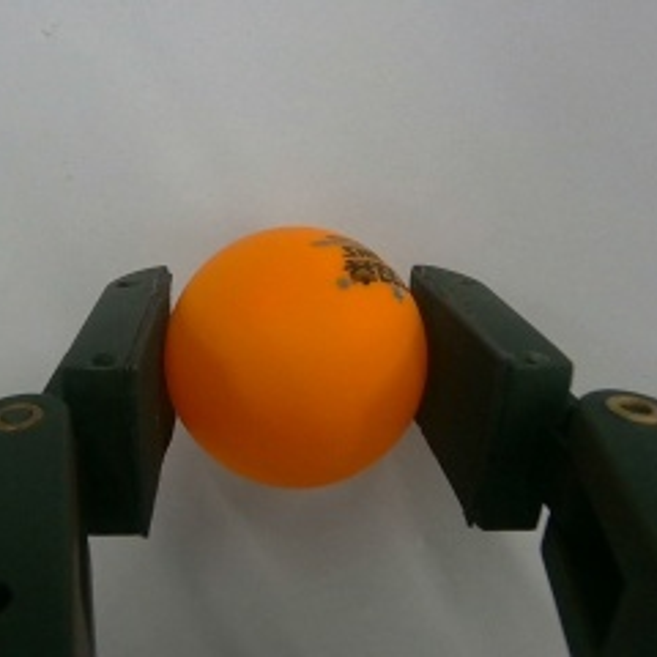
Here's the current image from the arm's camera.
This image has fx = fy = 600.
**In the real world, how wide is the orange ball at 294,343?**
approx. 3.9 cm

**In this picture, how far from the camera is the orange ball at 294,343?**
approx. 8.3 cm

